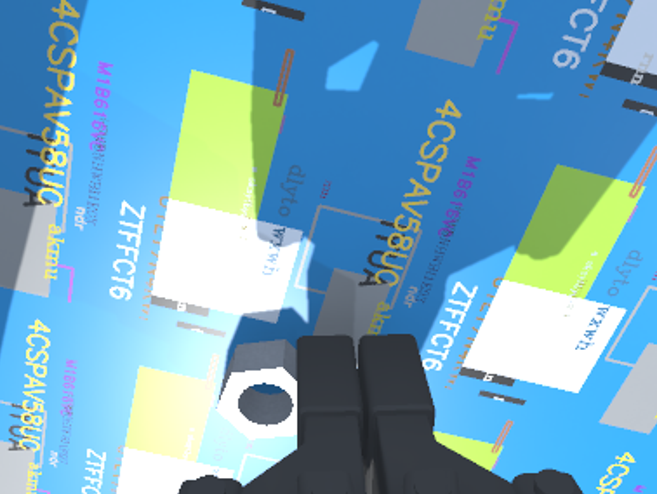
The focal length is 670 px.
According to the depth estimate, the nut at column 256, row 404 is 129 millimeters from the camera.
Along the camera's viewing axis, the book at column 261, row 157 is 108 millimeters out.
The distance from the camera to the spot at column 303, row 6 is 96 millimeters.
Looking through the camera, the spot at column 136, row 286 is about 120 millimeters away.
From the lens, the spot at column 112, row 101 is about 103 millimeters away.
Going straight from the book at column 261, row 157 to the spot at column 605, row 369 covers 76 millimeters.
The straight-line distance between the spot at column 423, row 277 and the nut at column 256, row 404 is 41 millimeters.
